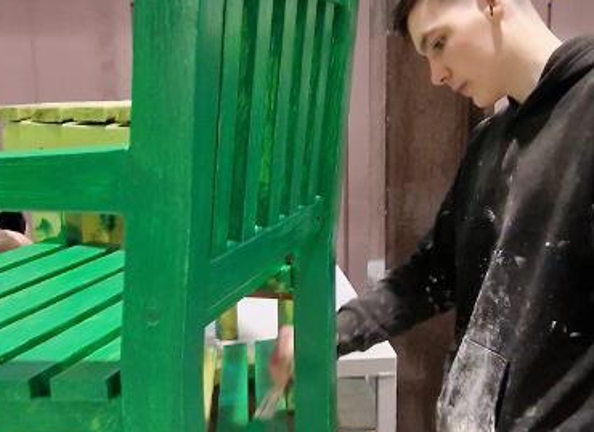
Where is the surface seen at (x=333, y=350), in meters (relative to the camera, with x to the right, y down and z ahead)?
(0.05, 0.18, 0.99)

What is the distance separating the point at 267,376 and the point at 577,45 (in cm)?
72

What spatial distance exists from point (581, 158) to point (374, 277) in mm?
960

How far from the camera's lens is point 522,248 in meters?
0.98

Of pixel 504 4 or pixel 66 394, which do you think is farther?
pixel 504 4

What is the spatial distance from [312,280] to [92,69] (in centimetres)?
207

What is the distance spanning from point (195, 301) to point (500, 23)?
2.24ft

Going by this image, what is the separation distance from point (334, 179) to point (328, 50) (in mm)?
172

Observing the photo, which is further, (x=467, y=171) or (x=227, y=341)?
(x=227, y=341)

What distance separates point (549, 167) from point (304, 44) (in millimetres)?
363

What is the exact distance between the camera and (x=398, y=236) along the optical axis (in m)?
1.78

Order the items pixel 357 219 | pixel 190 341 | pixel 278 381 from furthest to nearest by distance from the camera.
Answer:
pixel 357 219, pixel 278 381, pixel 190 341

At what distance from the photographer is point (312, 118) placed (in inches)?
35.5

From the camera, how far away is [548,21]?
2.92 m

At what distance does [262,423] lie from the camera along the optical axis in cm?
114

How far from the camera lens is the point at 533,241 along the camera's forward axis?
0.97 metres

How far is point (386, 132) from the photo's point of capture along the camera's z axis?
1774 millimetres

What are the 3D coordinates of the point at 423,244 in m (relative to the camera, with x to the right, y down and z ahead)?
(0.21, 0.05, 1.26)

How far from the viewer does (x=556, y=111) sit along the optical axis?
0.99 meters

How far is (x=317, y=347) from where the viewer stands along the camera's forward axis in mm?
983

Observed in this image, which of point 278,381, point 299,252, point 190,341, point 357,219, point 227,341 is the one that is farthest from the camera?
point 357,219

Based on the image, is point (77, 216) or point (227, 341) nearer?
point (77, 216)

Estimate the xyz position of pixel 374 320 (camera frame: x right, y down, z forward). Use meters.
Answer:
(0.12, 0.17, 1.20)
